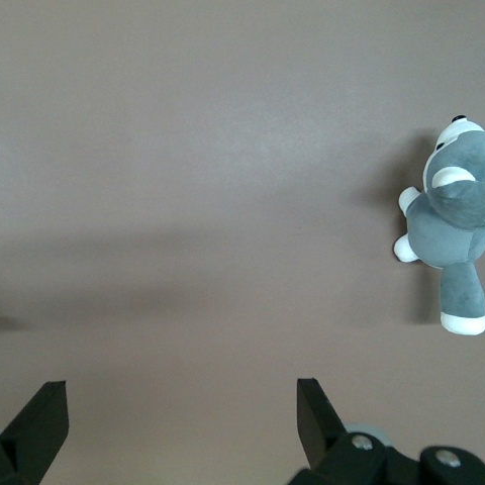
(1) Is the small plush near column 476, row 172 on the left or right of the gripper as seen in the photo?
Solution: Right.
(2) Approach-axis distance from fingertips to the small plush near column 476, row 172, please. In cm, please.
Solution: 27.8 cm.
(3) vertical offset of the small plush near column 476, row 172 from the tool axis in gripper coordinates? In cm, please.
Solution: Up: 10.8 cm.
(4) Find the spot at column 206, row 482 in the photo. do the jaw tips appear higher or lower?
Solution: Higher.
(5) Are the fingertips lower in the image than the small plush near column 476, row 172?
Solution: Yes.
